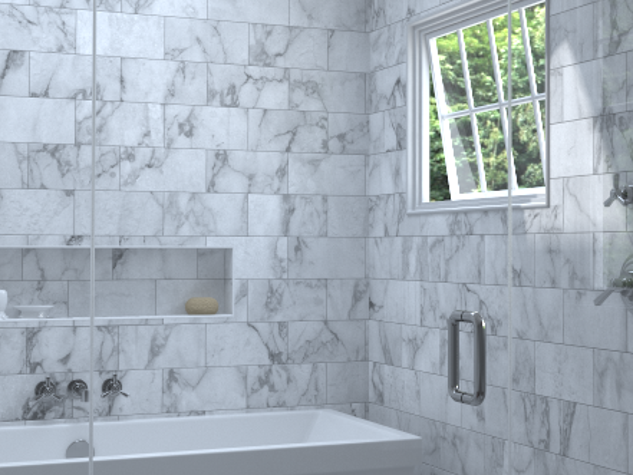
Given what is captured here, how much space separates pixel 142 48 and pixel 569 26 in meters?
2.27

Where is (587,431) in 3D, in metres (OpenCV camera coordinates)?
(1.17, 0.83, 5.43)

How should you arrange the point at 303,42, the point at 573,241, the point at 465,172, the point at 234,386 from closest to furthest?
the point at 573,241, the point at 234,386, the point at 465,172, the point at 303,42

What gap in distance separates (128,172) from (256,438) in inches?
59.5

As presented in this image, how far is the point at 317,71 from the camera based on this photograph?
23.4 feet

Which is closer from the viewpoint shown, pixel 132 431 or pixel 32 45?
pixel 132 431

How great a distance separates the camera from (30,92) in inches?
262

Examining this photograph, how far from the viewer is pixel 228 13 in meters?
7.11

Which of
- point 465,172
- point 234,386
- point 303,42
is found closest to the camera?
point 234,386

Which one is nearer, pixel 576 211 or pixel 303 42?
pixel 576 211

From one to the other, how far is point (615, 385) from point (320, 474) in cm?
132

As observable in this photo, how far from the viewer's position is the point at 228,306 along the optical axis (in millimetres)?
6425

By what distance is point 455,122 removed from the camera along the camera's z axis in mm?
6806

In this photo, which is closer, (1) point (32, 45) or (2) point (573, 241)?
(2) point (573, 241)

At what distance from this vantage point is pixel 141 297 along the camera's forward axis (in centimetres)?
639

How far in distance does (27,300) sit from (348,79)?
7.08ft

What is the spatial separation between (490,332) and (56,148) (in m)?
2.39

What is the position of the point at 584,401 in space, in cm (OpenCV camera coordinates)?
(117, 71, 549)

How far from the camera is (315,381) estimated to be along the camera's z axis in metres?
6.39

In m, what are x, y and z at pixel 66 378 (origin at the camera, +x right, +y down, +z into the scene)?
(-1.16, 0.66, 6.07)

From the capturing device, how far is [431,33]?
704cm

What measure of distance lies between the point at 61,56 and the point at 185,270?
1.33 metres

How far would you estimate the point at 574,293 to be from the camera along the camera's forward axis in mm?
5723
